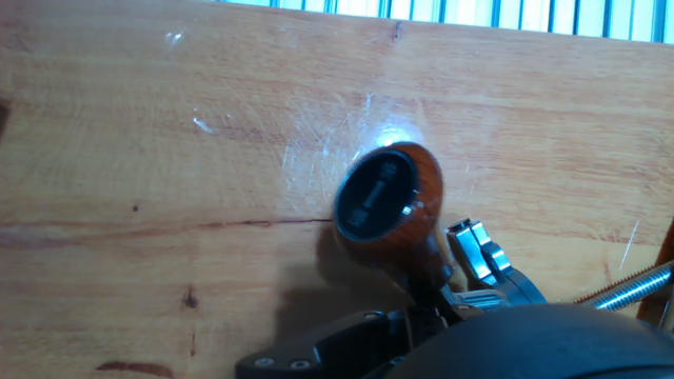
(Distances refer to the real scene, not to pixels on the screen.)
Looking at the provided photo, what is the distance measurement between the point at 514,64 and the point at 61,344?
0.43 metres

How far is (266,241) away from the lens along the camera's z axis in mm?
388

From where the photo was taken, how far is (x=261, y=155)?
392 mm

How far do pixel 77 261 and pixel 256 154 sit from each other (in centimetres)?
16.8

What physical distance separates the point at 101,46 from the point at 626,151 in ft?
1.44

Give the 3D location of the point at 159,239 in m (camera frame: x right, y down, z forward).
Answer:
(-0.150, 0.039, 0.389)

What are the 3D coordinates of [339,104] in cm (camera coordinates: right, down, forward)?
(-0.4, -7.2, 39.3)

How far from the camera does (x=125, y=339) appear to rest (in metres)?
0.39

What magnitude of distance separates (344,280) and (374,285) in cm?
2.4

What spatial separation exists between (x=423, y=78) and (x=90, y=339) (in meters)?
0.34

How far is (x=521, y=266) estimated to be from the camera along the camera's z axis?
0.39 m

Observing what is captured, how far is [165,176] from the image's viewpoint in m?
0.39

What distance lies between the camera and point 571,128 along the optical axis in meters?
0.39

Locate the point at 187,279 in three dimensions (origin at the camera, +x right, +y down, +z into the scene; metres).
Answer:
(-0.126, 0.071, 0.387)

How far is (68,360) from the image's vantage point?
384 mm

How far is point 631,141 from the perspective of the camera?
39.1 cm

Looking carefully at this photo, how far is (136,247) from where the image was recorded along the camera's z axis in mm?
388

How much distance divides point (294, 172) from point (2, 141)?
24.1 centimetres
